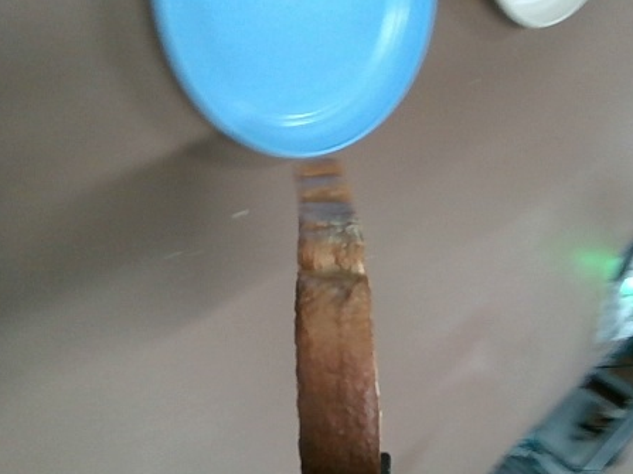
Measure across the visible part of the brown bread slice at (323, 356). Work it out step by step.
True span ≈ 1.8 cm
Edge pixels: (296, 357), (374, 355)
Apparent span = √((374 - 296)² + (357 - 355)²) = 78 px
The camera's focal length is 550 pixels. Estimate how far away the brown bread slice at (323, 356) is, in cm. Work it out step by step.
Depth = focal length × true span / apparent span = 550 × 1.8 / 78 = 12.7 cm
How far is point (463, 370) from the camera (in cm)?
69.0
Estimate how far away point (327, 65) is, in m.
0.38
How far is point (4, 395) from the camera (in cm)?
34.4
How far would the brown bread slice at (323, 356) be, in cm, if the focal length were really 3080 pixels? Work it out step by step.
Depth = focal length × true span / apparent span = 3080 × 1.8 / 78 = 71.1 cm
